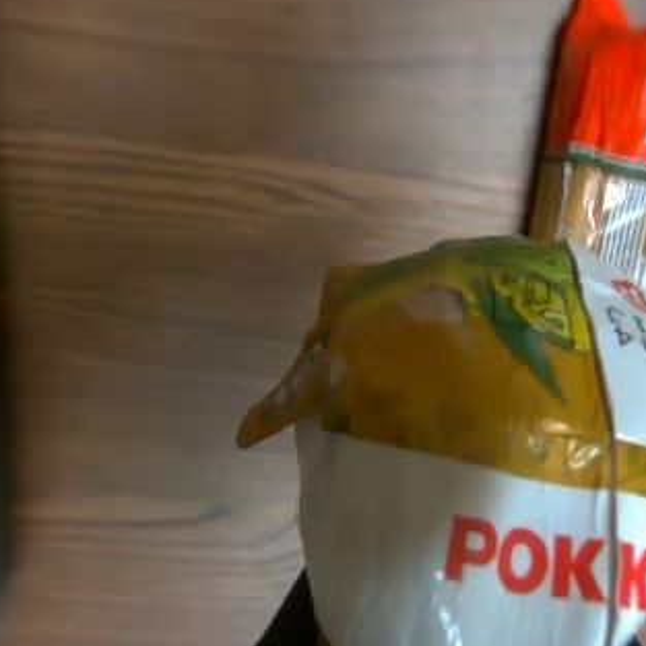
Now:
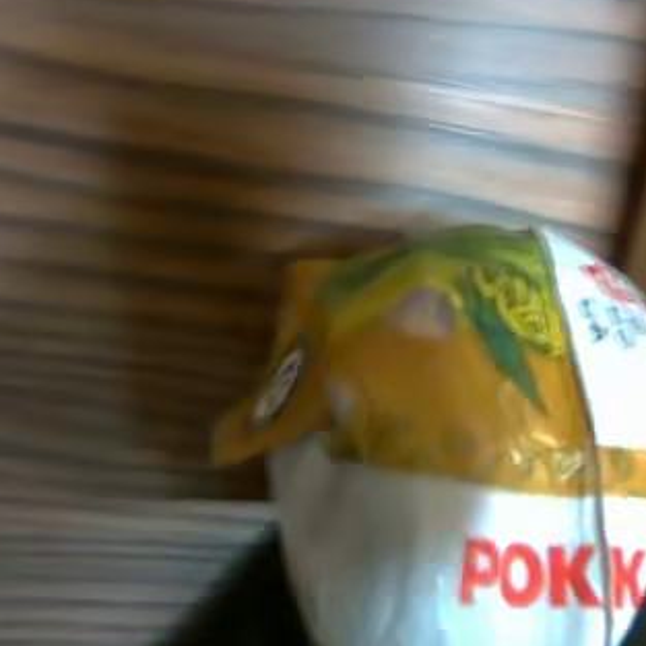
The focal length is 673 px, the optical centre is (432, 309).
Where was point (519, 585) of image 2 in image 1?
moved
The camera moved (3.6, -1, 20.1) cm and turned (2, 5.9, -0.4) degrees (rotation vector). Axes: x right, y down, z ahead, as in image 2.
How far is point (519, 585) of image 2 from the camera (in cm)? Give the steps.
Match in image 1: it moved, so can't triangulate
Estimated depth ≈ 5.6 cm
